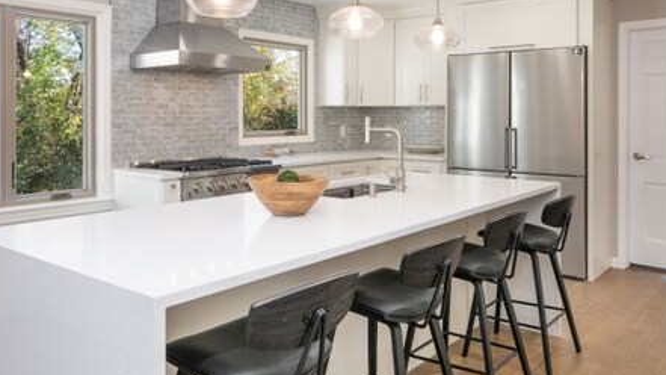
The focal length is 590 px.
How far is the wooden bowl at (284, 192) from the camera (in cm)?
228.9
